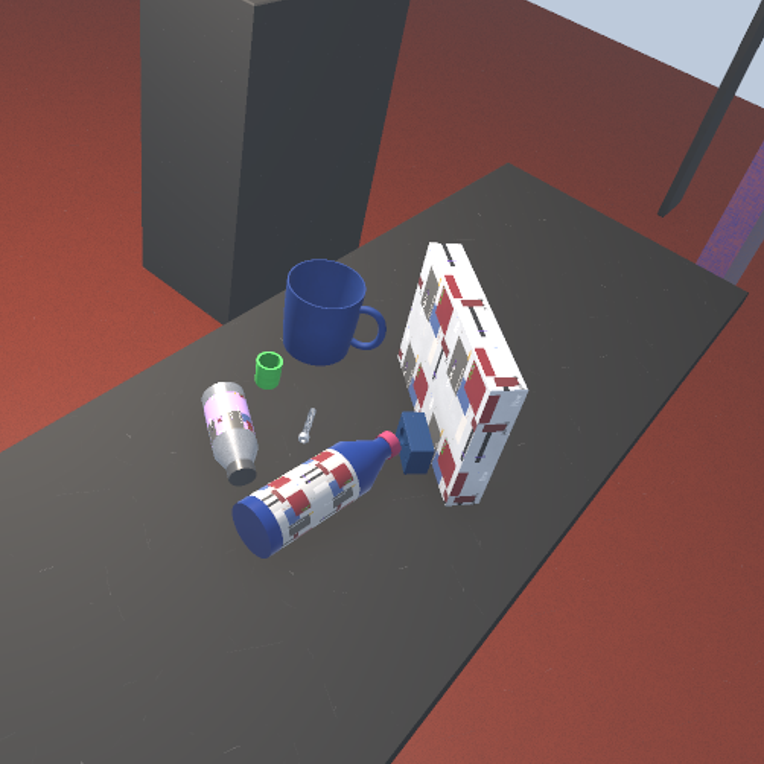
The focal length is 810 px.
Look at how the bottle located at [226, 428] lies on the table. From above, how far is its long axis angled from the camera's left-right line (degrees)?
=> 72°
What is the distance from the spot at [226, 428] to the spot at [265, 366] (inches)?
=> 6 inches
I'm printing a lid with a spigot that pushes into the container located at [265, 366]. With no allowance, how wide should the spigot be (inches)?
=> 1 inch
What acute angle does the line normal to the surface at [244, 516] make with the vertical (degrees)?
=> 89°
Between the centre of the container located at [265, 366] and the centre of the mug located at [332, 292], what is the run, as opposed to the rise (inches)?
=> 4 inches
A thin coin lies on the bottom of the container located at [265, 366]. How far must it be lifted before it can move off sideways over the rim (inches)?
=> 1 inch
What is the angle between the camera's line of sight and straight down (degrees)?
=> 46°
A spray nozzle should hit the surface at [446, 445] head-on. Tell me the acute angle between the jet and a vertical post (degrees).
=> 90°
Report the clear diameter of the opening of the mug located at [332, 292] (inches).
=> 4 inches
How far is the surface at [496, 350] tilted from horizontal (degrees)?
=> 0°
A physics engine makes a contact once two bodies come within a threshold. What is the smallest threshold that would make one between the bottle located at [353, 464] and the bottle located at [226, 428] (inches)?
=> 1 inch
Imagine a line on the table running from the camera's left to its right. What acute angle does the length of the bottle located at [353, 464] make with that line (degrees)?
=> 44°
